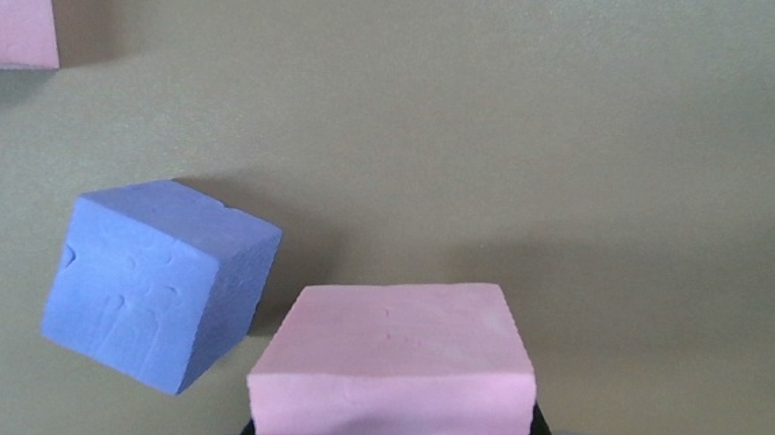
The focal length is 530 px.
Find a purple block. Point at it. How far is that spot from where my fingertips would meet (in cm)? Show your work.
Where the fingertips would meet: pixel (403, 397), depth ≈ 16.4 cm
Purple block: pixel (155, 292), depth ≈ 19.1 cm
Ahead = object depth - fingertip depth = 19.1 - 16.4 = 2.7 cm
Right of the fingertips ≈ -9.2 cm
Down from the fingertips ≈ -2.8 cm
Total distance = √(ahead² + right² + down²) = √(2.7² + (-9.2)² + (-2.8)²) = 10.0 cm
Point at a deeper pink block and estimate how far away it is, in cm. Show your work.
Pixel: (394, 390)
Edge pixels: (252, 407), (532, 407)
Apparent size = 532 - 252 = 280 px
Physical size ≈ 6.2 cm
Depth = focal length · physical size / apparent size = 530 · 6.2 / 280 = 11.7 cm
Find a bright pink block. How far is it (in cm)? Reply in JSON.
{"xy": [29, 41], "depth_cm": 22.4}
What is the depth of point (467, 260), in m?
0.24
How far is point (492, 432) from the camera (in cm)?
11.7
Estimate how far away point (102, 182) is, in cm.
24.9
